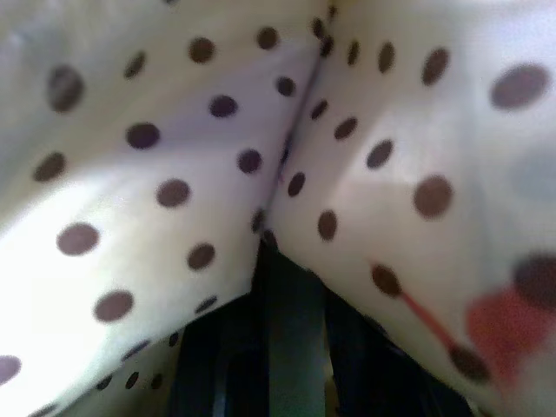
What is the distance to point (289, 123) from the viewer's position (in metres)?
0.06

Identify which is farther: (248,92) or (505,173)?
(248,92)

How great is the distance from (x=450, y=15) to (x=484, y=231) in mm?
24

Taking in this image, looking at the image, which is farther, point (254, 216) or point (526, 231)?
point (254, 216)

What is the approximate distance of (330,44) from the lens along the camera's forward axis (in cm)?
6.3

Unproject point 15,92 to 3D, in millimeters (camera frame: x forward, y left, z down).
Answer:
(51, 39, -17)

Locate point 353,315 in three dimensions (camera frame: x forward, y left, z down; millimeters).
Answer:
(60, -14, 19)

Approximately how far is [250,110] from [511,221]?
0.125 ft

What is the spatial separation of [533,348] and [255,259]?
4.3 centimetres

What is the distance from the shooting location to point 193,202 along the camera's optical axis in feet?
0.17

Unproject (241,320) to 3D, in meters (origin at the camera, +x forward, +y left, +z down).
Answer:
(0.061, 0.006, 0.020)

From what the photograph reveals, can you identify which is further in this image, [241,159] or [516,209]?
[241,159]

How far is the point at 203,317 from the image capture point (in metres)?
0.06

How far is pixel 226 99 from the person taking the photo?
0.174 ft

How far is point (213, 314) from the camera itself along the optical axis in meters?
0.06

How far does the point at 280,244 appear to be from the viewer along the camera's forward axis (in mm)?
59

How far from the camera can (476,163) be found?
0.114 feet

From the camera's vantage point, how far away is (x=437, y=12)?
0.128ft

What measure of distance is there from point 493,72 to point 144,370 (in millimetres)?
72

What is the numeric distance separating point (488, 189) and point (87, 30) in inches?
2.60
